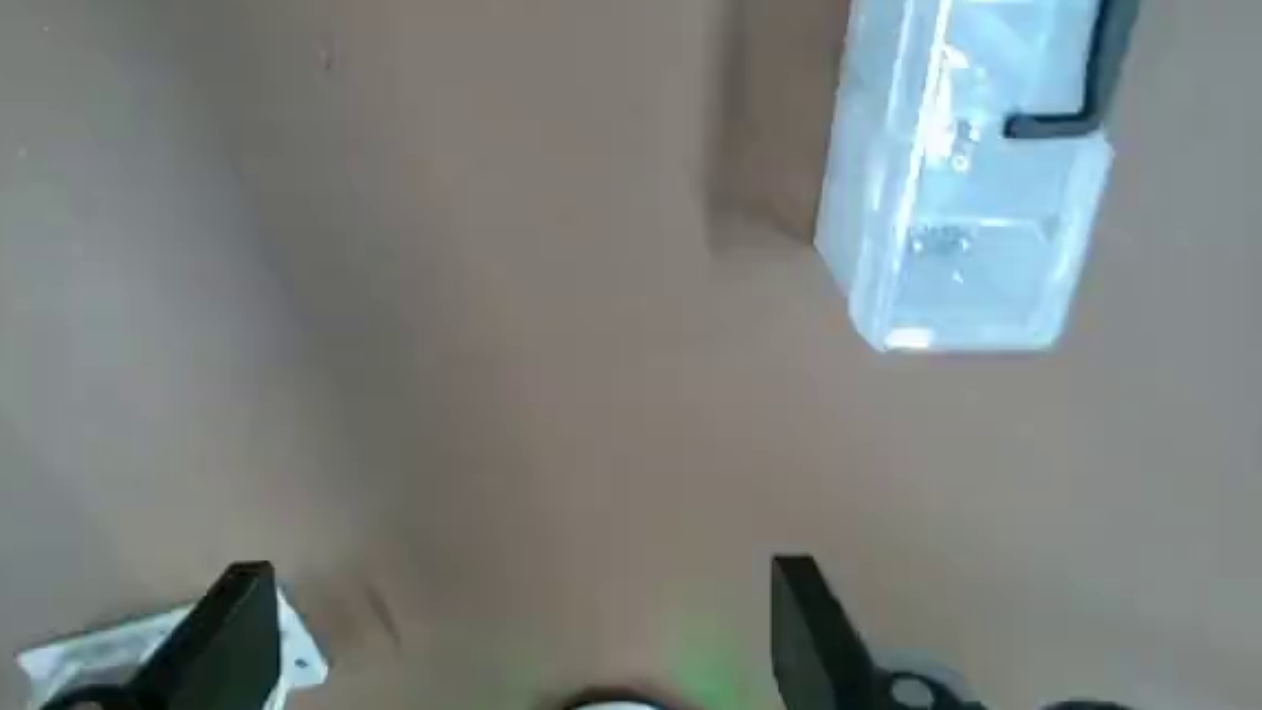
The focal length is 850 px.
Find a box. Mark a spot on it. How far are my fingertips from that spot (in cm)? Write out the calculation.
Where the fingertips would meet: at (532, 563), depth: about 15.6 cm
Box: at (997, 62), depth: about 41.0 cm
Ahead = object depth - fingertip depth = 41.0 - 15.6 = 25.4 cm
Right of the fingertips: about 21.1 cm
Down from the fingertips: about -15.3 cm
Total distance = sqrt(ahead^2 + right^2 + down^2) = sqrt(25.4^2 + 21.1^2 + (-15.3)^2) = 36.4 cm
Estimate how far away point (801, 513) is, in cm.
63.6
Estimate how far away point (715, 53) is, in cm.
49.7
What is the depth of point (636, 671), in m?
0.696
